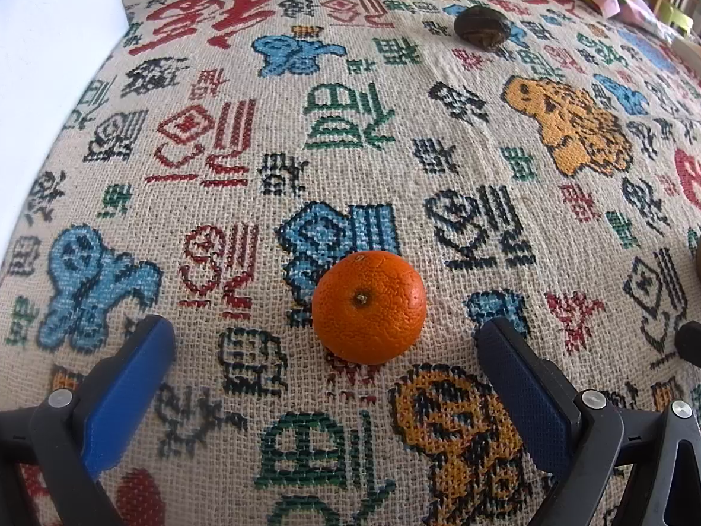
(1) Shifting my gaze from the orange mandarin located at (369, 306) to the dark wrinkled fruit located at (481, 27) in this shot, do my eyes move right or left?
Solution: right
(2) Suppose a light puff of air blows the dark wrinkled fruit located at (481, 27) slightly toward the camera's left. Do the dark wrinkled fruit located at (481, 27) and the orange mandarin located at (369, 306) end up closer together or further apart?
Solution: closer together
